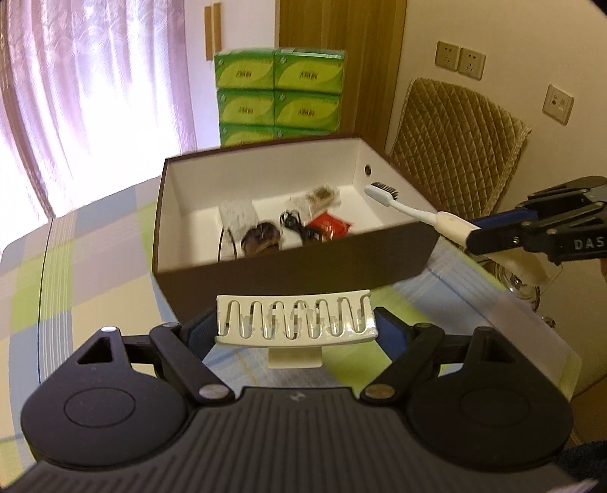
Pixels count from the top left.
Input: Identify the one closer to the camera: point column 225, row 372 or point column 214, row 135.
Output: point column 225, row 372
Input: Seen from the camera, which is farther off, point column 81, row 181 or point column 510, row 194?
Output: point column 81, row 181
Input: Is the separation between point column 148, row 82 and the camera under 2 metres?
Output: yes
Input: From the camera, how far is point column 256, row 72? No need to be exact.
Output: 0.49 metres
